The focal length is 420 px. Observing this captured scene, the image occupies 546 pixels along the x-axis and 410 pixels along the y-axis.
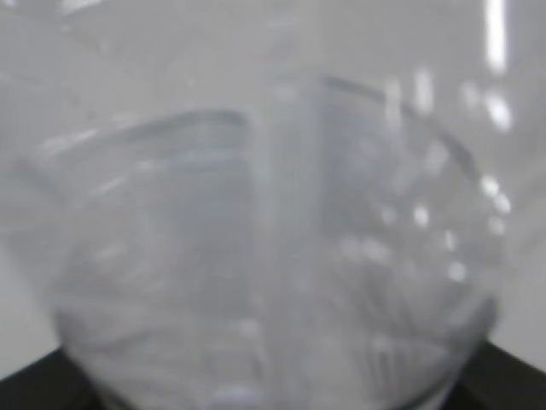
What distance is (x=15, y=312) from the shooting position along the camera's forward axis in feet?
1.182

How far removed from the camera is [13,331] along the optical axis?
36.0 cm

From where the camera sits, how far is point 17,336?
1.181ft

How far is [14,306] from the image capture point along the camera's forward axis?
360 mm
